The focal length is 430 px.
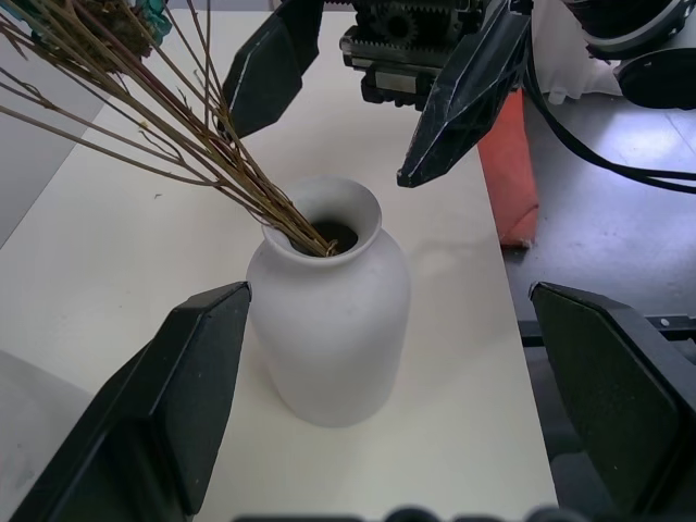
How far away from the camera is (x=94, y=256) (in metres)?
0.334

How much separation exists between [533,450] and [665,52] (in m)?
0.241

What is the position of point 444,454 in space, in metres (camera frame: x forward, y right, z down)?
(0.239, 0.053, 0.107)

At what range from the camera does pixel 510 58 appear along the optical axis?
12.6cm

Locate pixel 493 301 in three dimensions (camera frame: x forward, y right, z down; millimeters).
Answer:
(298, 100, 27)

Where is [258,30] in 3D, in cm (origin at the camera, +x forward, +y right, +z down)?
(14.6, -3.1, -8.1)

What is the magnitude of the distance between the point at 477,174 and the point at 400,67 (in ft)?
0.763

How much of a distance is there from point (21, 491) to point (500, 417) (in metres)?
0.227

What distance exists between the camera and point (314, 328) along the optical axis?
0.546 feet

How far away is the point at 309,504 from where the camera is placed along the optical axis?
226 millimetres

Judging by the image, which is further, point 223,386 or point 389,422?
point 389,422

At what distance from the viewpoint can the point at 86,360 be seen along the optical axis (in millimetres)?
281

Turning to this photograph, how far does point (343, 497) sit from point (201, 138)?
19.5 centimetres

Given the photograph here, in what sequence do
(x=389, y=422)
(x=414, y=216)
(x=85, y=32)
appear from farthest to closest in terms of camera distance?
(x=414, y=216) → (x=389, y=422) → (x=85, y=32)

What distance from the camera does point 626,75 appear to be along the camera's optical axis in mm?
260

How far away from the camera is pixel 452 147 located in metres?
0.122

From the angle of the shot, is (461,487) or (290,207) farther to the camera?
(461,487)

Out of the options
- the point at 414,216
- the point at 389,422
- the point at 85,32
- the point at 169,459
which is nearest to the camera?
the point at 169,459

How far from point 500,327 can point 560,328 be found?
0.204 meters

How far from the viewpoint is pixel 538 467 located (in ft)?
0.761

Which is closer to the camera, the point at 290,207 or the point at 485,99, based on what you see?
the point at 485,99

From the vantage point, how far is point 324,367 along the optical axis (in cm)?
18.0
